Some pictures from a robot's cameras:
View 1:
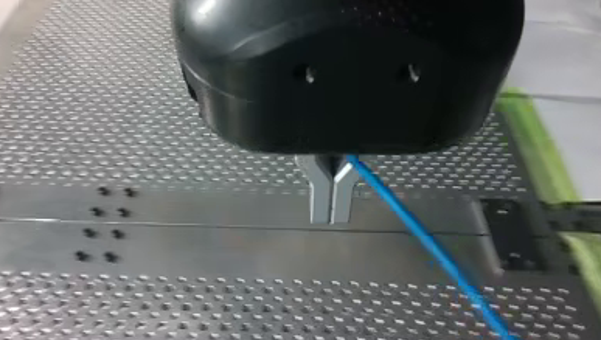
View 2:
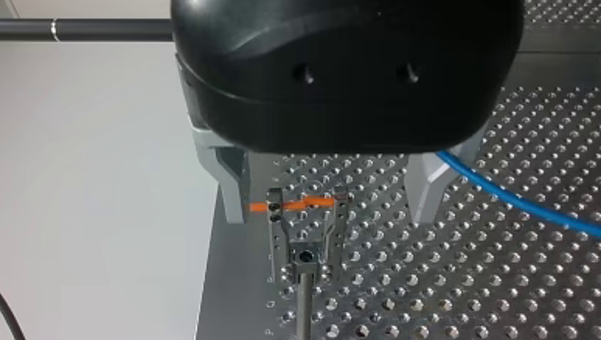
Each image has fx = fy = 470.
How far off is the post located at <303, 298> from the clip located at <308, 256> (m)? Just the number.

0.031

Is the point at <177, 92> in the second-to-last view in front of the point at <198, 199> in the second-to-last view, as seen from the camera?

nope

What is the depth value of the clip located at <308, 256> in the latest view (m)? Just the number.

0.219

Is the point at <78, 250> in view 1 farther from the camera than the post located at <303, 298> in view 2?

yep

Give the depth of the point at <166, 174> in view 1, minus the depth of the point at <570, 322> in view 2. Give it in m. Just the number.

0.258

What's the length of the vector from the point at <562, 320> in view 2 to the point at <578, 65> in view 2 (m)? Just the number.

0.330

